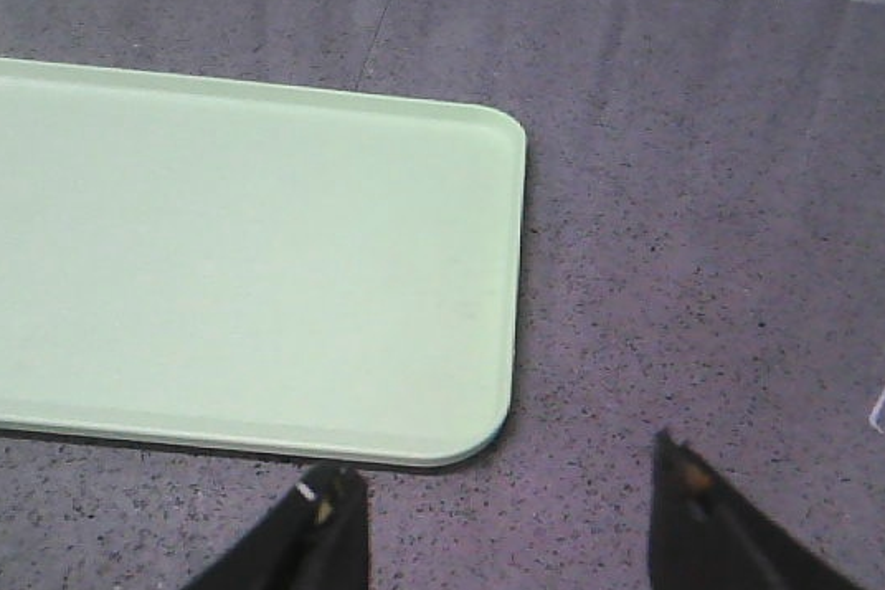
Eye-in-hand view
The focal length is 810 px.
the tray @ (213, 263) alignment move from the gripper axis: left by 14 centimetres; down by 6 centimetres
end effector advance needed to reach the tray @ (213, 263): 28 centimetres
